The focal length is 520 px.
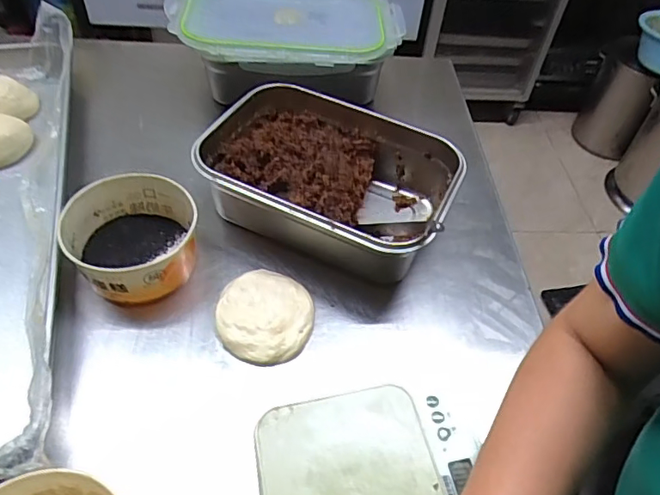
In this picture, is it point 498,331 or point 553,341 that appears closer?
point 553,341

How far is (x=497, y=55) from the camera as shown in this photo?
2.23m

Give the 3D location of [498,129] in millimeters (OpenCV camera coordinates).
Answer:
(779, -547, 2396)

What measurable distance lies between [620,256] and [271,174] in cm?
40.9

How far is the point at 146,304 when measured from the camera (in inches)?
22.32

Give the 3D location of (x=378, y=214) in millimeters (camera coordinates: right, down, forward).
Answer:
(63, -42, 671)

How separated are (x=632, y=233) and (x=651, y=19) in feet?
6.45

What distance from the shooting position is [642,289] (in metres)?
0.30

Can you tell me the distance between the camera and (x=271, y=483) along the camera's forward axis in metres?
0.42

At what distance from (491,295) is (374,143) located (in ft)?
0.79

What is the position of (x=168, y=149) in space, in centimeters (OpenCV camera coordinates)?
(-22.8, -13.9, 74.8)

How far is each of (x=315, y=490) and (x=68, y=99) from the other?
62.3 cm

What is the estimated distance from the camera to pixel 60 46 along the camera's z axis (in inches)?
31.62

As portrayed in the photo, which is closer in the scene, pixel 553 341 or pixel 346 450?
pixel 553 341

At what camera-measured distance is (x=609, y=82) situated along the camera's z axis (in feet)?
6.61

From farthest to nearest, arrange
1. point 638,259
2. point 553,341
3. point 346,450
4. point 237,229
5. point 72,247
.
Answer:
1. point 237,229
2. point 72,247
3. point 346,450
4. point 553,341
5. point 638,259

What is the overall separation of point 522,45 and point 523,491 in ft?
7.17

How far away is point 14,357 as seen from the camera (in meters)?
0.51

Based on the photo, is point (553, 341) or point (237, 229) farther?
point (237, 229)

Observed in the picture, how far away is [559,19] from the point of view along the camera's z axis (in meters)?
1.75

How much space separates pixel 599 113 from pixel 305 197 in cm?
192.3

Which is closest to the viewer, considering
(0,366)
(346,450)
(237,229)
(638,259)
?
(638,259)

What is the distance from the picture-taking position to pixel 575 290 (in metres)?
1.74
